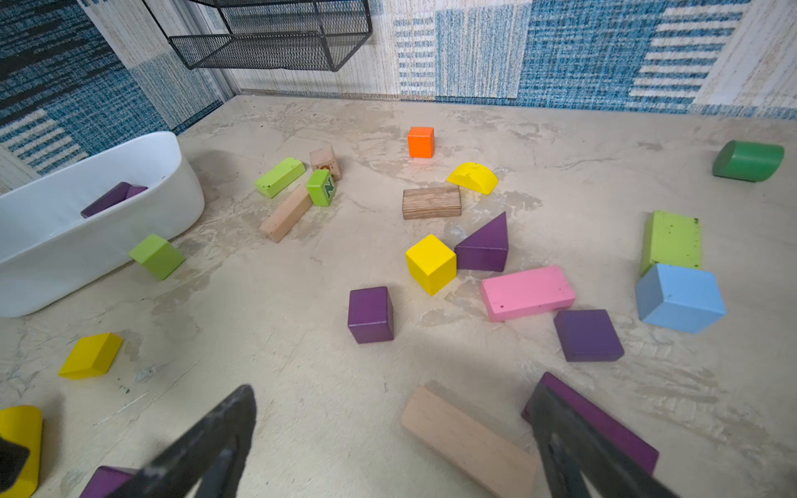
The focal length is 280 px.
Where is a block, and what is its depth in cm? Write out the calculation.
Pixel: (679, 298)
Edges: (675, 330), (686, 268)
Size in pixels = √((686 − 675)² + (330 − 268)²) = 63 px
Real size ≈ 4.0 cm
Depth = focal length × real size ÷ size in pixels = 280 × 4.0 ÷ 63 = 17.8 cm
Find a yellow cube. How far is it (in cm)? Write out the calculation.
Pixel: (430, 258)
Edges: (416, 244), (448, 282)
Size in pixels = √((448 − 416)² + (282 − 244)²) = 50 px
Real size ≈ 4.1 cm
Depth = focal length × real size ÷ size in pixels = 280 × 4.1 ÷ 50 = 23.0 cm
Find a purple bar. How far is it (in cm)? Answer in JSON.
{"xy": [627, 441], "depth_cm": 15.1}
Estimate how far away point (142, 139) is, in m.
0.38
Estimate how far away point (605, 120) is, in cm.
35.1
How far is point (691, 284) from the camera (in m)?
0.18
